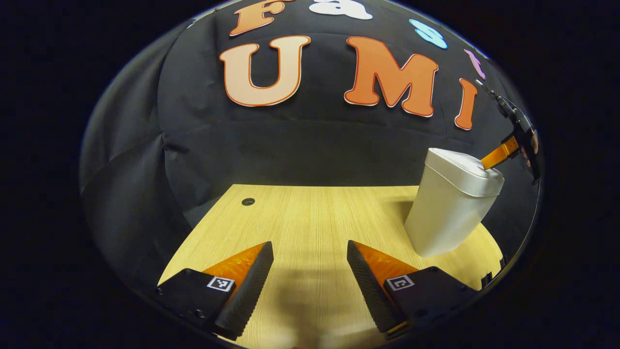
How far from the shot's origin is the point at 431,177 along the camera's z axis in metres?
0.29

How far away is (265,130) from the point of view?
48.6 cm

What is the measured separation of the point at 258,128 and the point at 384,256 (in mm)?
520

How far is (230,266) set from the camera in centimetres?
8.8

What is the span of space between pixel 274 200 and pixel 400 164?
0.52 m

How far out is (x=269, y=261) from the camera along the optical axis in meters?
0.13

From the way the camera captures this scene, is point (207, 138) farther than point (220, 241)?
Yes

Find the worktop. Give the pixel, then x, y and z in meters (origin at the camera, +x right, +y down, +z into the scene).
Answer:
[310,228], at (0.002, 0.168, 0.433)

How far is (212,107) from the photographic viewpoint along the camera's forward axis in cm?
43.0

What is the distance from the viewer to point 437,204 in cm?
26.4

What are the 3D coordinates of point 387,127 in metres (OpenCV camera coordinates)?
(0.268, -0.196, 0.463)

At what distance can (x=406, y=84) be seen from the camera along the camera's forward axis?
1.172ft

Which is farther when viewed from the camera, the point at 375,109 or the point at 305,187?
the point at 305,187

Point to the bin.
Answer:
(448, 213)

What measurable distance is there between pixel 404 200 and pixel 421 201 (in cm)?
22.1

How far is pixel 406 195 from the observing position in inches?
22.15

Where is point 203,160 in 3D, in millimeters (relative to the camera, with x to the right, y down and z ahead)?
(-427, -79, 513)

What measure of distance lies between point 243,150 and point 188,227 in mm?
520

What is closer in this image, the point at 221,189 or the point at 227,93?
the point at 227,93
